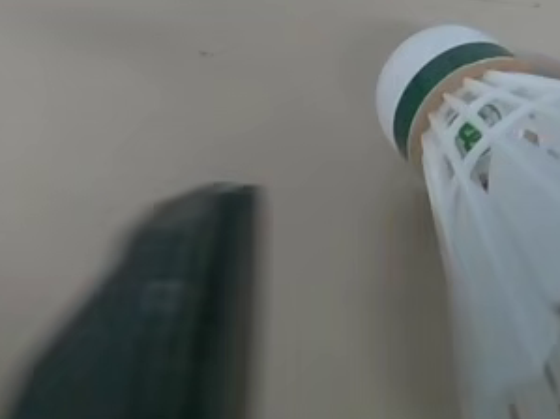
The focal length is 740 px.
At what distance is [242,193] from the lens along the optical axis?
0.309 ft

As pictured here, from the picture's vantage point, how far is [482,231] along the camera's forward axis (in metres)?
0.097

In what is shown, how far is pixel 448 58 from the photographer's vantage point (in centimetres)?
12.7

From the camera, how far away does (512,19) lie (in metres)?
0.147

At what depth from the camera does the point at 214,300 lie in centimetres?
7.1

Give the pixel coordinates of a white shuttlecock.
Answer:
[523, 189]

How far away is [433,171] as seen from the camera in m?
0.115

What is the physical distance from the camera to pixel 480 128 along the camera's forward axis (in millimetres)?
113

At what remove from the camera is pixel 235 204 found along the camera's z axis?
0.091 meters
